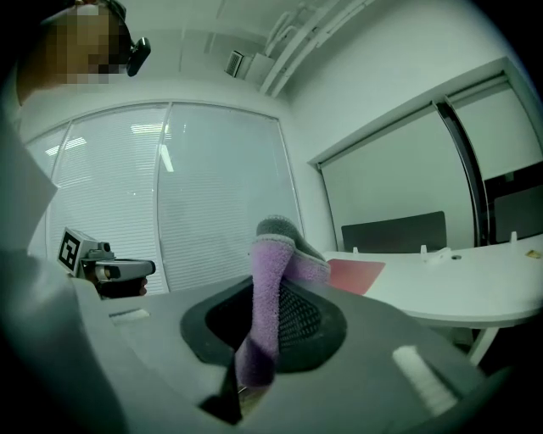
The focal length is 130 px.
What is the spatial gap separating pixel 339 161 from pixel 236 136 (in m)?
1.163

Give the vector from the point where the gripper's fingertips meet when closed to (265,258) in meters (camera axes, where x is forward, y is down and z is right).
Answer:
(-0.015, -0.019, 0.004)

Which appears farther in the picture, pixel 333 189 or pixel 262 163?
pixel 333 189

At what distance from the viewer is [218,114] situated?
109.0 cm

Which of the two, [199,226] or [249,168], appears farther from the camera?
[249,168]

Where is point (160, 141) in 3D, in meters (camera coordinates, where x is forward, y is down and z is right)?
(0.803, -0.607, -0.904)

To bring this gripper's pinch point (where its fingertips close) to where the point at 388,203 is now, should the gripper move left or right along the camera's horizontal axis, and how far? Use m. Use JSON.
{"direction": "right", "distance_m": 1.096}

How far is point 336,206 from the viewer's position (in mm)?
1418

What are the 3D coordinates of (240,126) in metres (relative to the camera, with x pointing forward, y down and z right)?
(1.187, -0.912, -0.294)

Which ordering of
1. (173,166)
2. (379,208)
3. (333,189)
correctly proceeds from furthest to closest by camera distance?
(333,189) > (379,208) > (173,166)

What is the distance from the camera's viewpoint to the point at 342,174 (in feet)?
4.291

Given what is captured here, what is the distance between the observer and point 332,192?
4.771 ft

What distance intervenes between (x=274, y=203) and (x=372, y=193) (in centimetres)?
97.8

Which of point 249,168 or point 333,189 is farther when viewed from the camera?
point 333,189

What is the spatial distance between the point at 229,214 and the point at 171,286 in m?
0.694

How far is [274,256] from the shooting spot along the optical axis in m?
0.091

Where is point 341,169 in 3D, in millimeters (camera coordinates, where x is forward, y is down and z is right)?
(1309, -495, 832)

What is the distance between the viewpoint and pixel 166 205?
2.600ft

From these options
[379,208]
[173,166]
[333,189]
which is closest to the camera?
[173,166]

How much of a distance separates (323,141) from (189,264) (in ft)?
5.746

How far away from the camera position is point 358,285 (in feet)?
1.814

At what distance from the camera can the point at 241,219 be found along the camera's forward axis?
3.421 feet

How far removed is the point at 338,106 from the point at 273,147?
33.69 inches

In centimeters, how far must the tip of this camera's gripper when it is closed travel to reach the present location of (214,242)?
91.4

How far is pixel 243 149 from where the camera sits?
1162mm

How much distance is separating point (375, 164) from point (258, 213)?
1218 mm

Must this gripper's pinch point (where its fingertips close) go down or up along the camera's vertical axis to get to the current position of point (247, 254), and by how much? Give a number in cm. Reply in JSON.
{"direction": "down", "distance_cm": 28.6}
